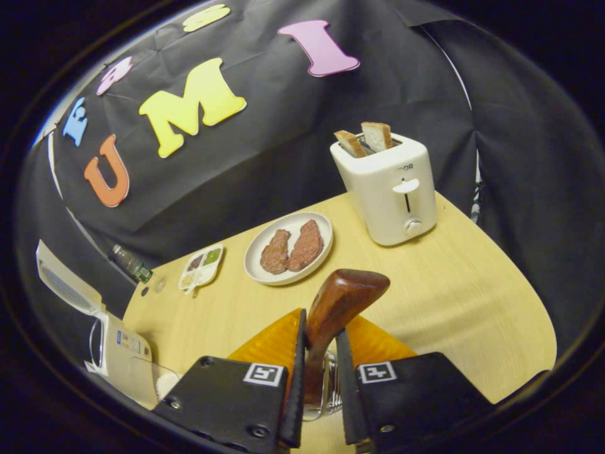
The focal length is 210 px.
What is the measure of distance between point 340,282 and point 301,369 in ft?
0.170

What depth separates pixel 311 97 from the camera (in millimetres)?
474

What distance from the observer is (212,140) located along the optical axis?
1.756ft

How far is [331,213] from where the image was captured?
462mm

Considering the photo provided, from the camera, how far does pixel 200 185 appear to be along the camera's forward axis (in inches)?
23.83

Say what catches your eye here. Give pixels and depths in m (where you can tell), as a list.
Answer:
- wooden spoon (338, 308): 0.088 m
- chopstick holder (321, 393)
- white toaster (391, 189): 0.232 m
- small divided dish (201, 267): 0.506 m
- white plate (288, 249): 0.420 m
- wooden table (462, 302): 0.172 m

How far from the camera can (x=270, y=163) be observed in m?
0.586

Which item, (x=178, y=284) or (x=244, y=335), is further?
(x=178, y=284)

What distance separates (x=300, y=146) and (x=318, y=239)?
1.145 feet

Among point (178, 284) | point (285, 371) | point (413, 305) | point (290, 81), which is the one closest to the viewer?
point (285, 371)

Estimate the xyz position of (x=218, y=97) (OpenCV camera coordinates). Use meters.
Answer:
(-0.266, -0.456, 0.462)

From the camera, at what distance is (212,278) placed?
447mm

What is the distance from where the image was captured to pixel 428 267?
242 mm

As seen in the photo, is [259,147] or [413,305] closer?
[413,305]

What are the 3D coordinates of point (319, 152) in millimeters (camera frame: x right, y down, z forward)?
(50, -255, 574)

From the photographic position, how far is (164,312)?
1.390ft

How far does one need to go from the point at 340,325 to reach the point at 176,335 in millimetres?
457

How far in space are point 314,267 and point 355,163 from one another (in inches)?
7.71
